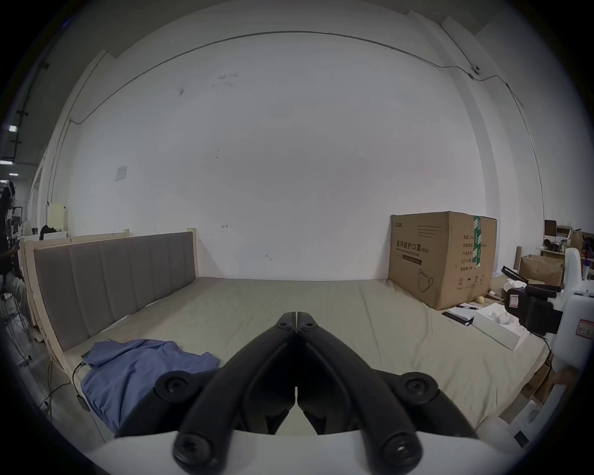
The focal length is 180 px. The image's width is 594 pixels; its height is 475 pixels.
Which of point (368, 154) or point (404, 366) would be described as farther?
point (368, 154)

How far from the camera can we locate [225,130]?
1168 millimetres

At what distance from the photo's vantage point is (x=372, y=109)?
3.725 ft

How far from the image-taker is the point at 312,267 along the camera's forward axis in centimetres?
124.5

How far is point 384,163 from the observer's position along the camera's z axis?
1177 mm

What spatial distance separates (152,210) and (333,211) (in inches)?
60.91

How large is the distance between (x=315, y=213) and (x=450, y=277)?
3.048 ft

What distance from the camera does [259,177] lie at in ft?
3.94

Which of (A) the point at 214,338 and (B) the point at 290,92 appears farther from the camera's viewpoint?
(B) the point at 290,92

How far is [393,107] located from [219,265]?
6.550 ft

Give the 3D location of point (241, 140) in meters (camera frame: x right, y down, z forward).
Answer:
(-0.432, -0.754, 1.177)

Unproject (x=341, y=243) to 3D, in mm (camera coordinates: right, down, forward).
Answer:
(318, 40, 1234)

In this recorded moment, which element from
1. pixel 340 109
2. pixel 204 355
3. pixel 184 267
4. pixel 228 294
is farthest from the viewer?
pixel 340 109

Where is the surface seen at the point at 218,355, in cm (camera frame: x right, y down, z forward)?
(-24.0, 36.0, 42.6)

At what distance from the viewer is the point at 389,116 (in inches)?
44.61

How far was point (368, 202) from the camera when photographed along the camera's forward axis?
1.21 m

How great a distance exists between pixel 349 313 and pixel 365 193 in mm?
863

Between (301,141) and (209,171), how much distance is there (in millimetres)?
735

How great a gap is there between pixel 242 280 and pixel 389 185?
131.7cm

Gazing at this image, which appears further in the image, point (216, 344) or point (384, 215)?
point (384, 215)

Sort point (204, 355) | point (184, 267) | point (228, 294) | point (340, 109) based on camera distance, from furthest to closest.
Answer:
point (340, 109) → point (184, 267) → point (228, 294) → point (204, 355)

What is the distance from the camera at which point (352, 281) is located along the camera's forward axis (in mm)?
1210

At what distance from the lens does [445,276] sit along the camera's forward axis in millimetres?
640
